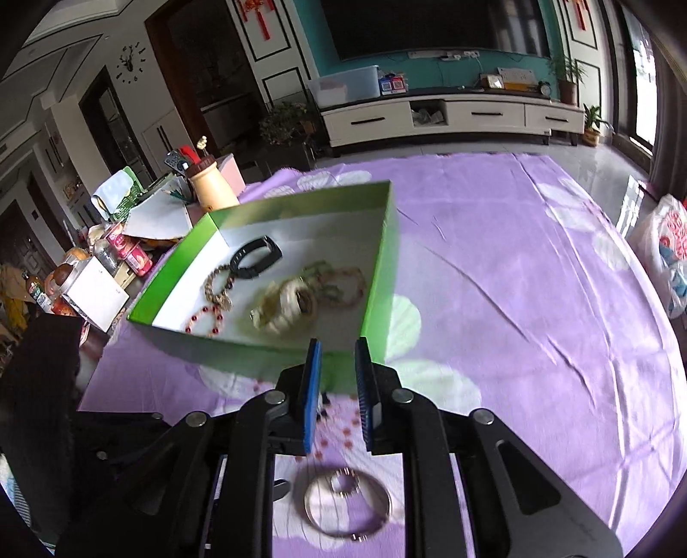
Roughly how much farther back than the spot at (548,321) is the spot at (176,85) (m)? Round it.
With the spot at (548,321) set to zero depth, the spot at (176,85) sits at 1.5 m.
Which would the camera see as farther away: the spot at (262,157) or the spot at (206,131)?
Of the pair the spot at (262,157) and the spot at (206,131), the one farther out is the spot at (206,131).
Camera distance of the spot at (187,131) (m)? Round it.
The estimated depth of the spot at (187,131) from the camera is 2.0 m.
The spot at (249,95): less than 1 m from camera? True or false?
False
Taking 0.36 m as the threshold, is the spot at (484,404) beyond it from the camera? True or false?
False
